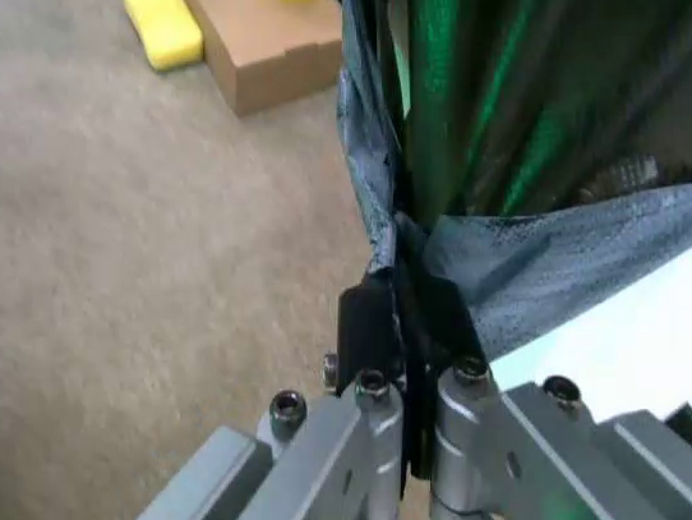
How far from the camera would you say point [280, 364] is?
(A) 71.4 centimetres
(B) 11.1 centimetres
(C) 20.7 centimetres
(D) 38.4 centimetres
(D) 38.4 centimetres
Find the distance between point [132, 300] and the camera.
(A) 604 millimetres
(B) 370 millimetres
(B) 370 millimetres
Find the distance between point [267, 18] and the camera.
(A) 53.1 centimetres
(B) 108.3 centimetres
(A) 53.1 centimetres
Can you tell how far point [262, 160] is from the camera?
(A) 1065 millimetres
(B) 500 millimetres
(B) 500 millimetres
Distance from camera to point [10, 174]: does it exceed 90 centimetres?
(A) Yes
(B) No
(B) No
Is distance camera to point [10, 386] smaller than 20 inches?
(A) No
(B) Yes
(B) Yes
